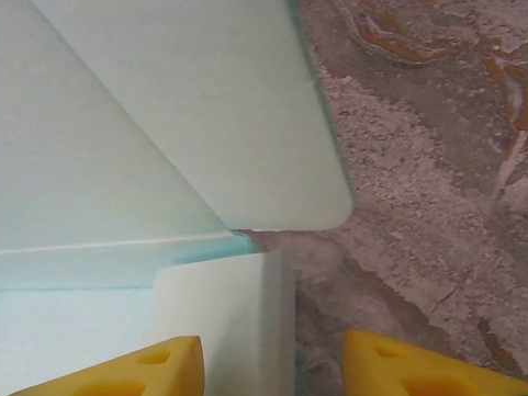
What direction, left or right, puts the gripper in line with the box at pixel (121, 114)?
Answer:
Left
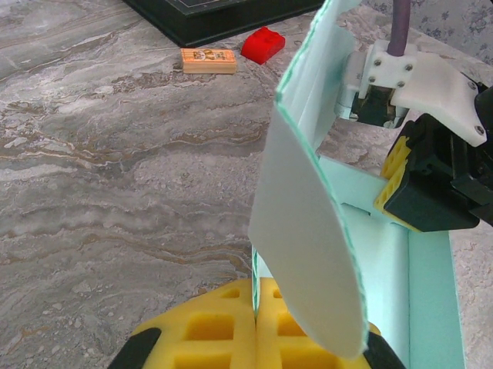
What direction, left or right, puts the gripper in line with the small wooden block at pixel (199, 61)?
Answer:
Left
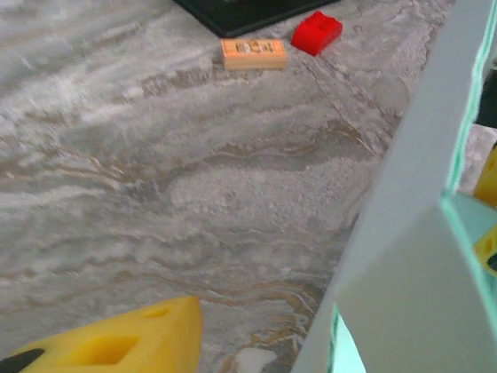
What direction, left or right, puts the gripper in line with the small wooden block at pixel (241, 53)?
Answer:
Left
